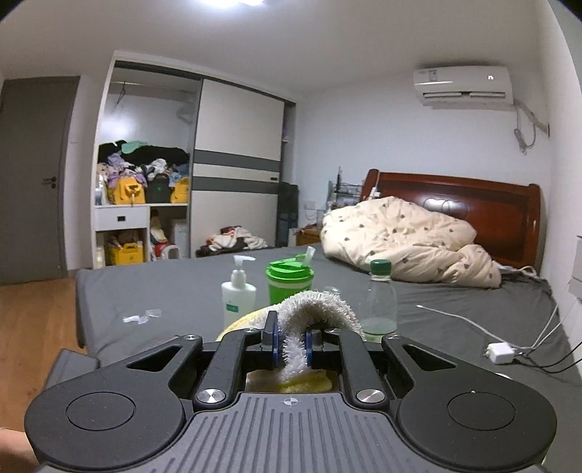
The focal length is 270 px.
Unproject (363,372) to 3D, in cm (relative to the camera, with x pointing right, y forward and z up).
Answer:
(2.0, 6.6, -3.2)

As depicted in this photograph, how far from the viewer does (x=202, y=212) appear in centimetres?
240.7

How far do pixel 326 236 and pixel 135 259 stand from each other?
5.800 ft

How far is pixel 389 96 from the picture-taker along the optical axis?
82.49 inches

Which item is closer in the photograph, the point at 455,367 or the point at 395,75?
the point at 455,367

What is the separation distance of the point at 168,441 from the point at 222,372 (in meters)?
0.028

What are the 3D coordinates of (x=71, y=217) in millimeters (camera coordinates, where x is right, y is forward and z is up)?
(-2047, 1925, 324)

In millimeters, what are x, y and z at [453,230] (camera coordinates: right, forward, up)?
(823, 1190, 106)

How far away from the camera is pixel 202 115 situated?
7.211ft

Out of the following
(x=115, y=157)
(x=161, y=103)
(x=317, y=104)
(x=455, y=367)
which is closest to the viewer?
(x=455, y=367)

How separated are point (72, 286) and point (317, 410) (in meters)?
2.640

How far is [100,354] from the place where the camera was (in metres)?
0.404

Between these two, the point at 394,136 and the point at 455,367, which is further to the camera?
the point at 394,136

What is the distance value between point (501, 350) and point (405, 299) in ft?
1.381

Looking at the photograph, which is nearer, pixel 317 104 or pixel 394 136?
pixel 394 136

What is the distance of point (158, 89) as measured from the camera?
2.182 m

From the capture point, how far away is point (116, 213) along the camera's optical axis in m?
1.937

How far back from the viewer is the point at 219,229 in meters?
2.555

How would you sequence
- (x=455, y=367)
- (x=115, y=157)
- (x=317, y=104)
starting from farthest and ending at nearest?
(x=317, y=104)
(x=115, y=157)
(x=455, y=367)

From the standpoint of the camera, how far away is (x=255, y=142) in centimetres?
267.0

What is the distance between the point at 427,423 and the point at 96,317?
721 millimetres

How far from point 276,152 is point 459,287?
2436mm

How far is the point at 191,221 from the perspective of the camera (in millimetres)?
2345
